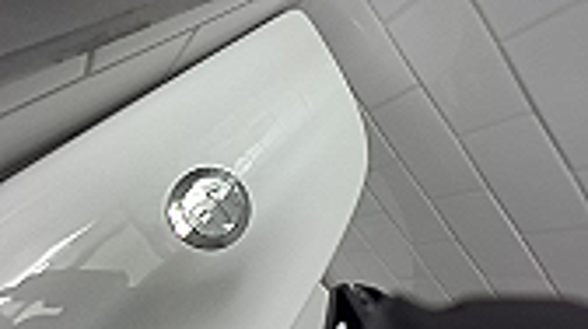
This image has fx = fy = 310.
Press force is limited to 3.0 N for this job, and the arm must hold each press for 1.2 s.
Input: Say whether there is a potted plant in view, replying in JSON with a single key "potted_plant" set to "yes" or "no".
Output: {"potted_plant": "no"}
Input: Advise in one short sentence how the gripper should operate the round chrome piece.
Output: Press it gently and squarely with a closed fingertip, without scraping the glossy surface around it.
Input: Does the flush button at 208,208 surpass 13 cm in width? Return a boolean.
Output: False
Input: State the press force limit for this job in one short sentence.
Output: The press force limit is 3.0 N.
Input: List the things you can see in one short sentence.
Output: I can see a glossy white cistern lid with a round chrome button, pale wall tiles, and a black object at the lower edge.
